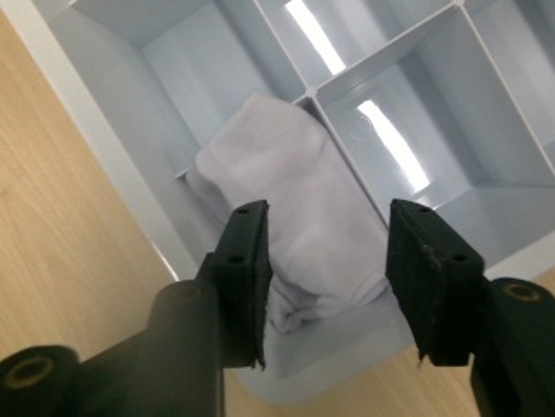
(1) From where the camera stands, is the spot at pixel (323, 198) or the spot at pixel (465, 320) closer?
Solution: The spot at pixel (465, 320), by the look of it.
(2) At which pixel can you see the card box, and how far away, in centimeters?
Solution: This photo doesn't show any card box.
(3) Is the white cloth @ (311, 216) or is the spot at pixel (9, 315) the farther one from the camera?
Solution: The spot at pixel (9, 315) is deeper.
